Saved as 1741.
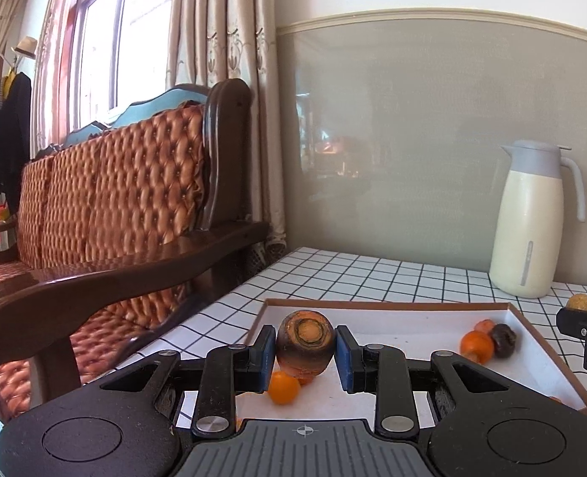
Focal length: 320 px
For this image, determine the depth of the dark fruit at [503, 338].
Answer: about 293 millimetres
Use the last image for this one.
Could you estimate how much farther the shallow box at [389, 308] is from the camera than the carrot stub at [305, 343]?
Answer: about 238 millimetres
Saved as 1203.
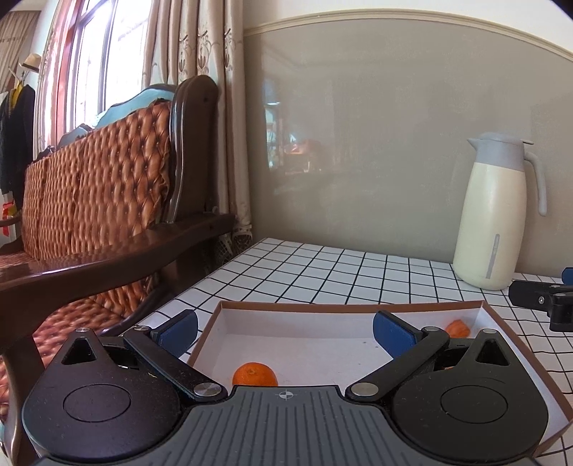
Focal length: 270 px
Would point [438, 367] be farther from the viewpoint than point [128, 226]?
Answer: no
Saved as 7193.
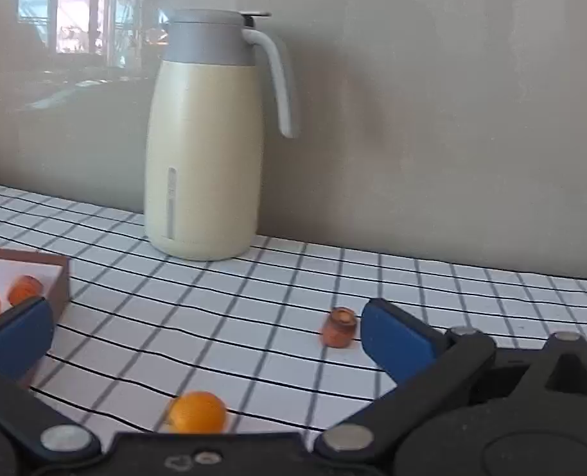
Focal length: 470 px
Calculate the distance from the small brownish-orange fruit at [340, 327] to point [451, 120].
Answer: about 312 millimetres
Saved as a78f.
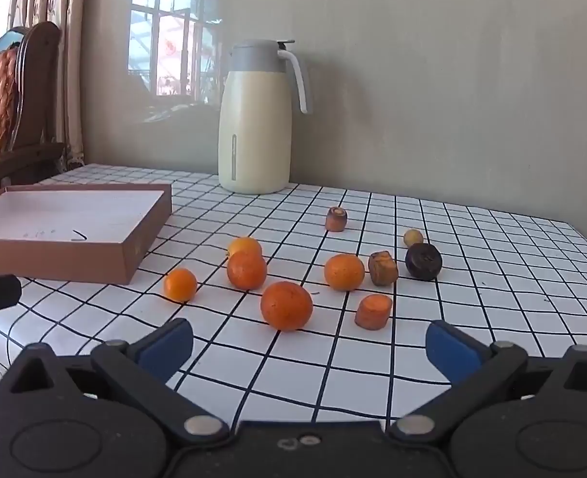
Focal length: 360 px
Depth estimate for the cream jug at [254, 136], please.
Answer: about 587 millimetres
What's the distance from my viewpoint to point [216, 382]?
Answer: about 231 millimetres
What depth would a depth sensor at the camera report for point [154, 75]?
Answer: about 741 millimetres
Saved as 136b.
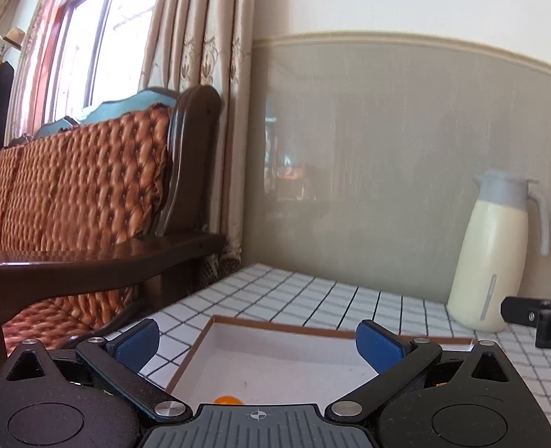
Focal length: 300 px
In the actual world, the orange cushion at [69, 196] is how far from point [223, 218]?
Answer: about 450 millimetres
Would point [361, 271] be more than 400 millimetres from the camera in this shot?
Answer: yes
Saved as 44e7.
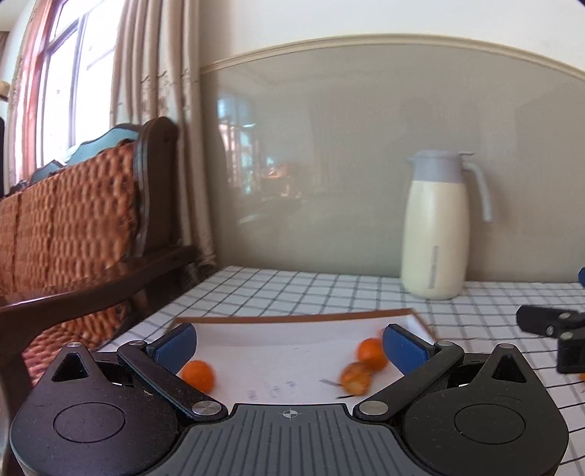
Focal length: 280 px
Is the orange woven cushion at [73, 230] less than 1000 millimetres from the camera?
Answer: yes
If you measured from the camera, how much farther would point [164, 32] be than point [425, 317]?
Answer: about 176 millimetres
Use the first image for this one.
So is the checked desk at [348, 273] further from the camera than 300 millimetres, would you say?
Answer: yes
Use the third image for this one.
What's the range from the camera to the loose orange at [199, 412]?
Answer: about 275 millimetres
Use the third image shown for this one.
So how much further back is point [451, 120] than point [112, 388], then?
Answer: about 242 millimetres
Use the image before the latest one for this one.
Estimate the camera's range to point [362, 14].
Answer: about 572 millimetres
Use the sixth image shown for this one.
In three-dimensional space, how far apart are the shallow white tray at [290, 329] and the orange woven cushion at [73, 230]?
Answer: about 715 millimetres
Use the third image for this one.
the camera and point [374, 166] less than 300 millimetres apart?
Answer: no
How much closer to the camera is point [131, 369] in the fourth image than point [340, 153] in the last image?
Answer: 541 millimetres
